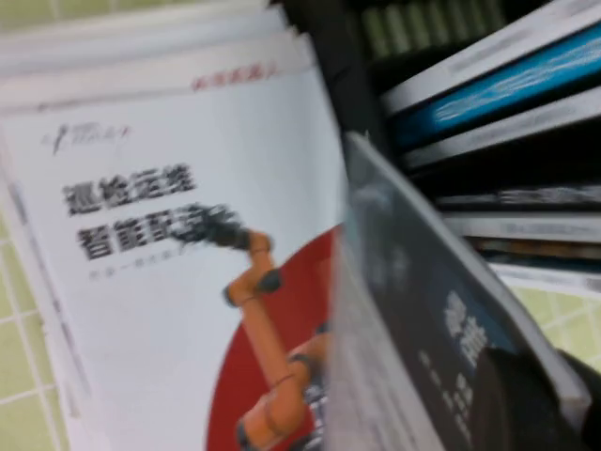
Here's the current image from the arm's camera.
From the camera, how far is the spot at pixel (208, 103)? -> Depth: 40.2 cm.
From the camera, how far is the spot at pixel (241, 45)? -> Depth: 43.2 cm.
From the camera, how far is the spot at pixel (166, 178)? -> Depth: 37.8 cm.
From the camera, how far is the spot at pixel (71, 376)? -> Depth: 34.6 cm.
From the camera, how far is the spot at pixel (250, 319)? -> Depth: 38.5 cm.
